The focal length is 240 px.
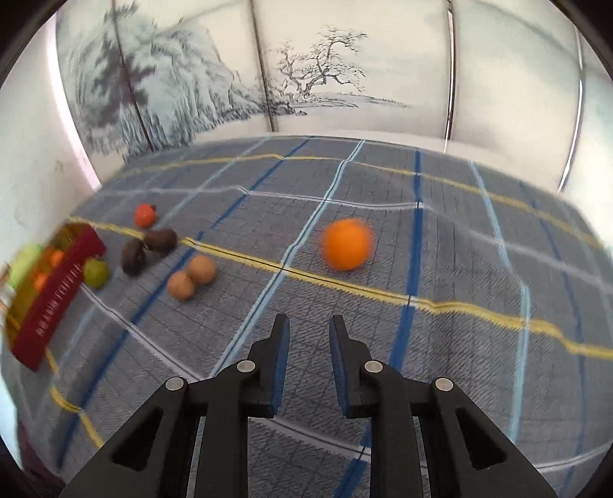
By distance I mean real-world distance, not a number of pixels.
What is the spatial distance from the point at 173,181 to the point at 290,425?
1.411 ft

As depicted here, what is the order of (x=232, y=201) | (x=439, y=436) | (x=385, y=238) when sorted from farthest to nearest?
(x=232, y=201)
(x=385, y=238)
(x=439, y=436)

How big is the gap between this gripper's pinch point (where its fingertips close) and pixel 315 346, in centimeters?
2.5

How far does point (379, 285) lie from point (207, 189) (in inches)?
11.05

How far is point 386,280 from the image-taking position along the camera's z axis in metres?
0.17

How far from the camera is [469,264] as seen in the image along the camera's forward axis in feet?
0.54

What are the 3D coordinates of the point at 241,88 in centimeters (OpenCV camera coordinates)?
(-18.8, -48.9, 52.5)

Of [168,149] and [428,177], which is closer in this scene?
[428,177]

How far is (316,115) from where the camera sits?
0.55m

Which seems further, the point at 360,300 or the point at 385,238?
the point at 385,238

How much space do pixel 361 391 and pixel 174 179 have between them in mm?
459

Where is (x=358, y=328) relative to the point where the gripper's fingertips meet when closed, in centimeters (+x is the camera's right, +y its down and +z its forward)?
(3.3, 0.9, 2.1)

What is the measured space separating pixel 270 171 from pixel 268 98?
1.287 ft

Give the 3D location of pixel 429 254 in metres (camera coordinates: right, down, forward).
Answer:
(0.104, -0.004, 0.182)

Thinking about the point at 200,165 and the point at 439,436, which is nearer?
the point at 439,436

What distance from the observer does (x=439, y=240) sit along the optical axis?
0.615ft

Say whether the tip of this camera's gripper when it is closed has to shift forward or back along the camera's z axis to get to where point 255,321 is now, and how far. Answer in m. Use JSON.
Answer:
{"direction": "forward", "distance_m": 0.034}

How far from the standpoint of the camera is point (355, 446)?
0.320 ft

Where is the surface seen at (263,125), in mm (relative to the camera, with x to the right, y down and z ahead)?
(-131, -396, 609)

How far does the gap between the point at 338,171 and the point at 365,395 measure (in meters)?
0.29

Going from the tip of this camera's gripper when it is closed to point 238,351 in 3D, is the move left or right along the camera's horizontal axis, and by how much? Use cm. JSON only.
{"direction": "left", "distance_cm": 4.8}

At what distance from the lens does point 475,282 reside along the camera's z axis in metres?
0.15

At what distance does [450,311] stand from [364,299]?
65mm

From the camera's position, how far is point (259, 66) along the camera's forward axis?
1.549 ft

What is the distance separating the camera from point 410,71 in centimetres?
39.2

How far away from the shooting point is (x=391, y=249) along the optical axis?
7.67 inches

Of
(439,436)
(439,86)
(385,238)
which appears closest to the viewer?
(439,436)
